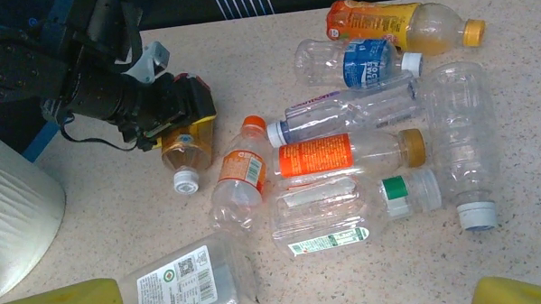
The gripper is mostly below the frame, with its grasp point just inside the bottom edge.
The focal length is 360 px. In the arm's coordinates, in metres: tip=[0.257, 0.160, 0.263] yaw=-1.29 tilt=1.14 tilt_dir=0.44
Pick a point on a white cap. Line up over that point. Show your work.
White cap: pixel (185, 182)
Spot straight below the gripper: below the image
Offset right in the image ≈ -0.214 m
Offset up in the image ≈ 0.223 m
Image right, in the arm's axes = (cos(yaw), sin(yaw)) = (cos(-1.29), sin(-1.29)) = (0.277, -0.961)
Image up, in the arm's axes = (-sin(yaw), cos(yaw)) = (0.961, 0.277)
Move = offset right × image right + offset up × image up = -0.214 × (0.277, -0.961) + 0.223 × (0.961, 0.277) = (0.155, 0.267) m
Target = tip + move = (0.257, 0.160) + (0.155, 0.267) = (0.412, 0.427) m
Length of the move = √(0.155² + 0.267²) = 0.309 m
Already lined up (within 0.02 m)? 0.309 ≥ 0.02, so no
